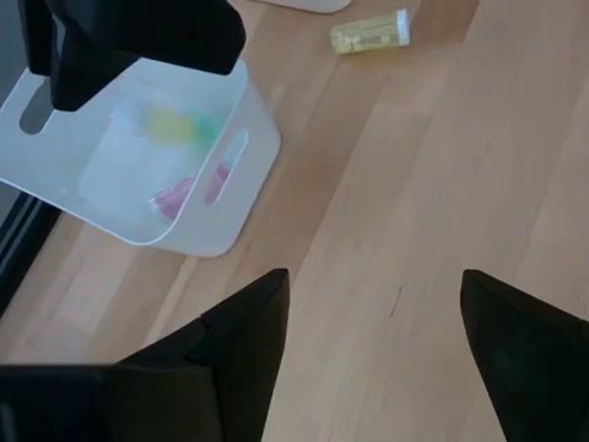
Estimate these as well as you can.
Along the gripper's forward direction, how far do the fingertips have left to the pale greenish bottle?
10.4 in
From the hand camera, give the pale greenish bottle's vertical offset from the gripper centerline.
3.6 in up
